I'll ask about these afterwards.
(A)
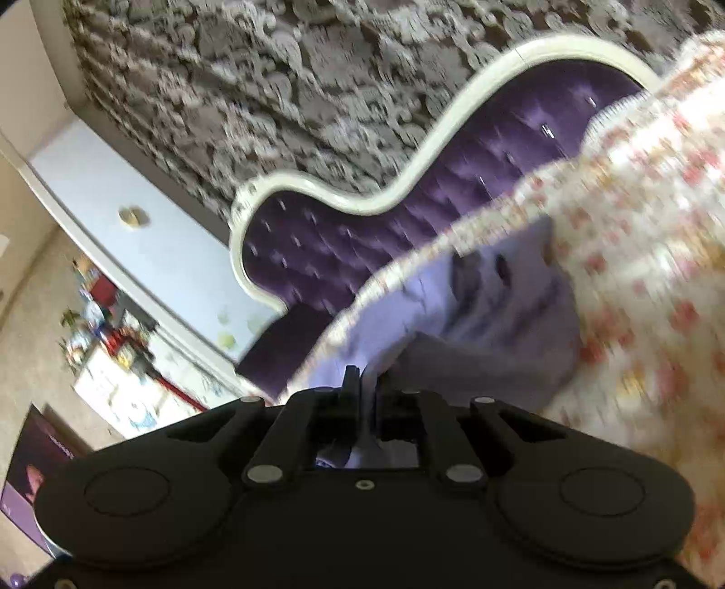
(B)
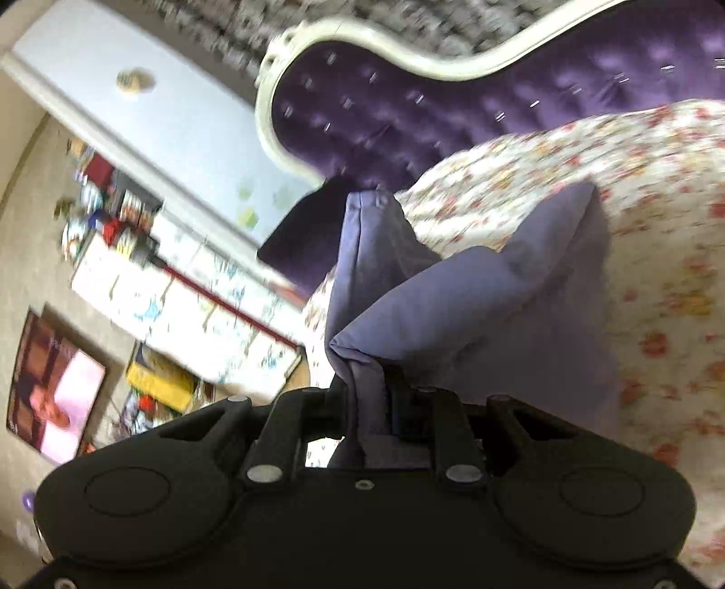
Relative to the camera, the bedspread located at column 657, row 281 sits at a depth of 21.2 centimeters.
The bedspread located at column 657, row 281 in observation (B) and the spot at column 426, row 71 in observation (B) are 62.3 centimeters apart.
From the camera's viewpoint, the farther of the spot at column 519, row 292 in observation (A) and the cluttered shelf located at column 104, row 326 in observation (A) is the cluttered shelf located at column 104, row 326 in observation (A).
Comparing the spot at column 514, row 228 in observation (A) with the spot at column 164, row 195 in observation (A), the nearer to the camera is the spot at column 514, row 228 in observation (A).
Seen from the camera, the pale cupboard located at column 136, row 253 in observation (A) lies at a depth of 109.3 centimeters.
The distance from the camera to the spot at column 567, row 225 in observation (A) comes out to 33.9 centimeters.
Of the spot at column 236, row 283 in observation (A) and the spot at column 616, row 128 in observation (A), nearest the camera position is the spot at column 616, row 128 in observation (A).
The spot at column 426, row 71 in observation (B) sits 60.1 centimeters from the camera.
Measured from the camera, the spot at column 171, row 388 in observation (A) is 111.0 centimeters away.
